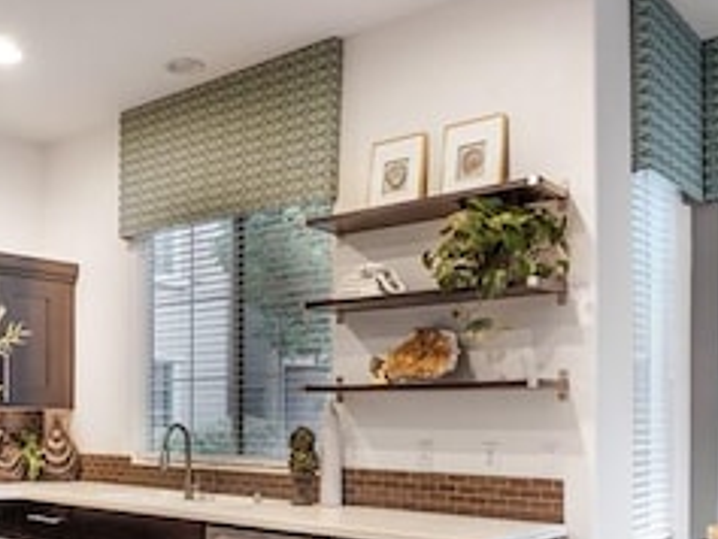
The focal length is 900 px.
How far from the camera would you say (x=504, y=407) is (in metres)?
3.67

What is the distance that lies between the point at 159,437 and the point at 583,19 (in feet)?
9.42

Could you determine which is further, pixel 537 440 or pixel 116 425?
pixel 116 425

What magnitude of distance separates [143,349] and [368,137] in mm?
1782

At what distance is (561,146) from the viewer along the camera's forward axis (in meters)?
3.70

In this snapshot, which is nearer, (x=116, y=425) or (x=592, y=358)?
(x=592, y=358)

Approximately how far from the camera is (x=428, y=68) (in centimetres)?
406

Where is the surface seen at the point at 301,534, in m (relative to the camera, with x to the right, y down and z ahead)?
(-0.22, 1.01, 3.35)

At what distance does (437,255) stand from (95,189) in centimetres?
248

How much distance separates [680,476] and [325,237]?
1922 millimetres

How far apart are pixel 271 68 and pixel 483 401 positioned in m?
1.90

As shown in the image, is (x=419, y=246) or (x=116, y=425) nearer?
(x=419, y=246)

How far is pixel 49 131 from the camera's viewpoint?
5.32 m

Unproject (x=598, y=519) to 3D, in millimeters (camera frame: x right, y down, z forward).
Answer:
(854, 933, 3446)

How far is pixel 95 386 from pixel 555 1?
3078 mm

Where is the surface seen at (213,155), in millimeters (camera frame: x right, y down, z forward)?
(-756, -561, 4634)

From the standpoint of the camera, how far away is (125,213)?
5007 millimetres

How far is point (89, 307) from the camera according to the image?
5.20 metres

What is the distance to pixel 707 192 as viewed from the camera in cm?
447

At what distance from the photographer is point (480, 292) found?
355 cm

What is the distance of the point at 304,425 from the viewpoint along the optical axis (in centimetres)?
431
